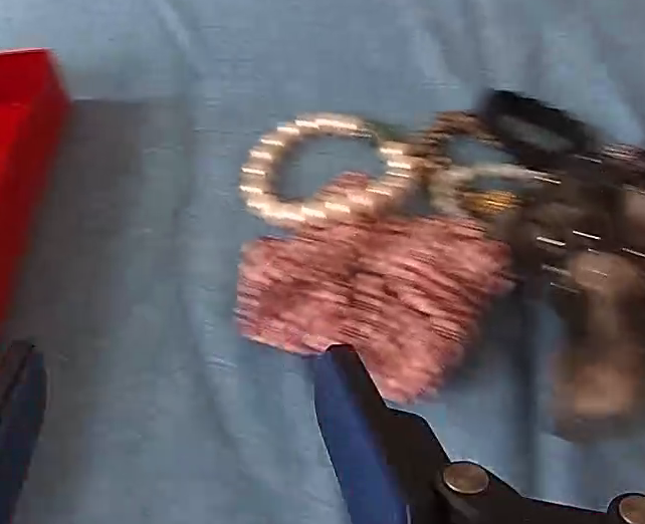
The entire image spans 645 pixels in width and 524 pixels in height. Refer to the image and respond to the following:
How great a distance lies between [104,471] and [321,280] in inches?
3.89

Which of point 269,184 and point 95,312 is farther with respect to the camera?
point 269,184

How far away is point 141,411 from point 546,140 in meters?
0.20

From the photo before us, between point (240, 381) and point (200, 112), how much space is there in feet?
0.43

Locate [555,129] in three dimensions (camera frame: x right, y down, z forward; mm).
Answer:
(108, -56, 262)

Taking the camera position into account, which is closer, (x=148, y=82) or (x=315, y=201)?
(x=315, y=201)

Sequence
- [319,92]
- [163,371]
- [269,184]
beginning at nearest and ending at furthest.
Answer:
[163,371]
[269,184]
[319,92]

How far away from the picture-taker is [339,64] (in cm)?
29.0

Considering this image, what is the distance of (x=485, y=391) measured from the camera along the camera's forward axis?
0.21 m

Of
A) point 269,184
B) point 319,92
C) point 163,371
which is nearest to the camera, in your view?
point 163,371

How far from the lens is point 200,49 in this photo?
29.7cm

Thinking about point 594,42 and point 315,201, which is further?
point 594,42

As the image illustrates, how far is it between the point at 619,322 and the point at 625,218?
0.03 metres

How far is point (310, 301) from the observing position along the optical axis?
205 mm

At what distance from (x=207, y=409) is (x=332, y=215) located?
0.08m

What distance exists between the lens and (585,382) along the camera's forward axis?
16.8 centimetres

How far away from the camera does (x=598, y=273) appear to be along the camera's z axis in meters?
0.17

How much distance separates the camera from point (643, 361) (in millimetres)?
171

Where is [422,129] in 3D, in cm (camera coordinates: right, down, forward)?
(4.6, -5.7, 26.8)

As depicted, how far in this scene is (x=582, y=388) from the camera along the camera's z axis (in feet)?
0.55

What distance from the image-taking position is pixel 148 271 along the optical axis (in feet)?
0.77

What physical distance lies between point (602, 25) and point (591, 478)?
0.24 metres

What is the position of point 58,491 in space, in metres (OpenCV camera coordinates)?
(-0.086, 0.082, 0.189)
